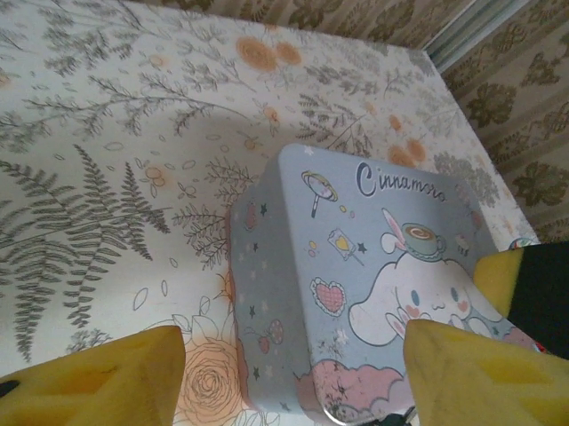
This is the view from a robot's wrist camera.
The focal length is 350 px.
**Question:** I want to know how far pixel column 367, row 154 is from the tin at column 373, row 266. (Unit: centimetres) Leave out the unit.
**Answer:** 19.0

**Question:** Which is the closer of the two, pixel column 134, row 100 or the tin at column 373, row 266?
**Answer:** tin at column 373, row 266

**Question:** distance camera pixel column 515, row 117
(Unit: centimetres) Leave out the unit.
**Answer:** 51.2

